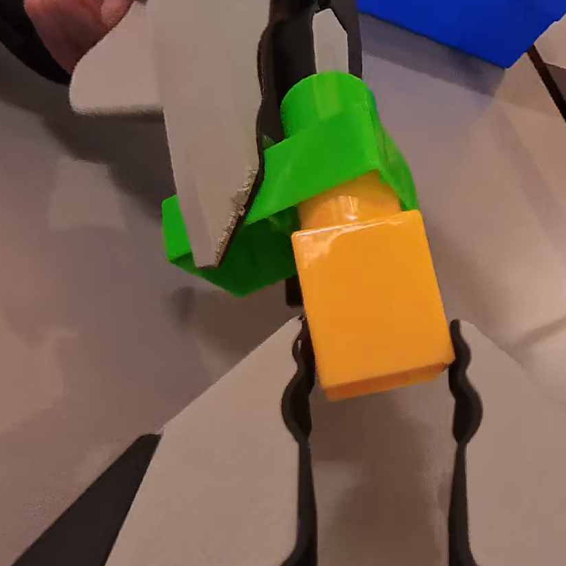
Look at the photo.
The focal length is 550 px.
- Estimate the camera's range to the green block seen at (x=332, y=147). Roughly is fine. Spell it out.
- fourteen centimetres
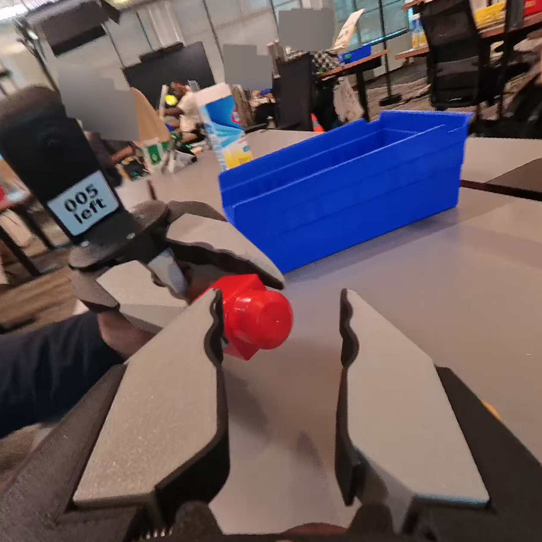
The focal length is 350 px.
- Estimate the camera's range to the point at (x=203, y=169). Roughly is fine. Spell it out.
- one hundred thirty-four centimetres
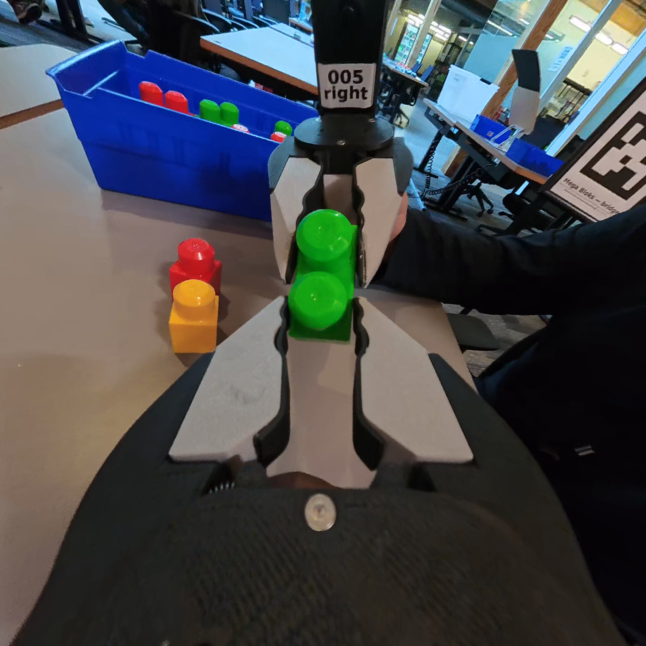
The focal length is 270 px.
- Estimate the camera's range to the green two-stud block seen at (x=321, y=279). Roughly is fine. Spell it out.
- twelve centimetres
